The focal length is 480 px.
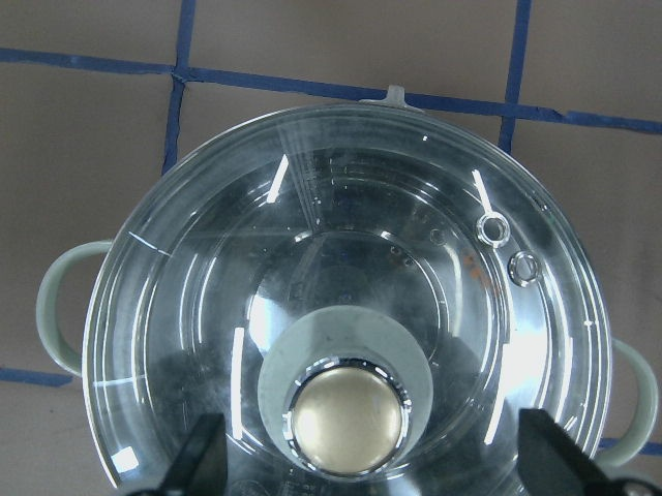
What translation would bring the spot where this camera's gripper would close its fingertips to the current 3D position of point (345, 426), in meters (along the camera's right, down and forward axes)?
(-0.007, 0.002, 0.001)

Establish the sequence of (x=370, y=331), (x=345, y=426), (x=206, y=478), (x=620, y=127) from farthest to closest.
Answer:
1. (x=620, y=127)
2. (x=370, y=331)
3. (x=345, y=426)
4. (x=206, y=478)

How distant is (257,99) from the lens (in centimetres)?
35.1

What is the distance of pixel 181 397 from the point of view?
9.29 inches

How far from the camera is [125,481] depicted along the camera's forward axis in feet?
0.728

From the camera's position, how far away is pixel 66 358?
0.237 m

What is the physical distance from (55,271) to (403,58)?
264 millimetres

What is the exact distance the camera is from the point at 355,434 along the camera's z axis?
0.162 metres

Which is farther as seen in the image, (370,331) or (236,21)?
(236,21)

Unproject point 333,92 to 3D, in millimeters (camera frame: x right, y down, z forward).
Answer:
(0, -113, 349)

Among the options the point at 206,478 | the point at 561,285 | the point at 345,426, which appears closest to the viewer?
the point at 206,478

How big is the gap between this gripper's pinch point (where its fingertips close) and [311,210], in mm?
108

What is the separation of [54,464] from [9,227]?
0.184 meters

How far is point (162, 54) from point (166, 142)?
0.209 ft

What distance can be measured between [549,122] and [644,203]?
92 mm

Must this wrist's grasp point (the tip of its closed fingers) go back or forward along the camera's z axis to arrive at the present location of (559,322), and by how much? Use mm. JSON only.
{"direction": "forward", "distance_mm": 61}

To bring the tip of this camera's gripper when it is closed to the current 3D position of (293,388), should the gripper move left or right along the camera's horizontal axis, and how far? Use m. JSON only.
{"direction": "left", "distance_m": 0.025}

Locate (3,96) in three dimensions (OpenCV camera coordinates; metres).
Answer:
(-0.244, -0.112, 0.354)

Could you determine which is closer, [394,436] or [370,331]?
[394,436]

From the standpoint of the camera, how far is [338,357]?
167 mm

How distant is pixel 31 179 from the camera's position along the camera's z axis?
357mm

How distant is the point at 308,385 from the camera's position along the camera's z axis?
0.163 m

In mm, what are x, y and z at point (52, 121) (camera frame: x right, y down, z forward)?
(-207, -94, 354)

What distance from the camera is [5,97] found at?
0.354 metres

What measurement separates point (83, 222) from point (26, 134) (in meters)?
0.077

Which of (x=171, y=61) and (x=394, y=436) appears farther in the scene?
(x=171, y=61)

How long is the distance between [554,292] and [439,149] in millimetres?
84
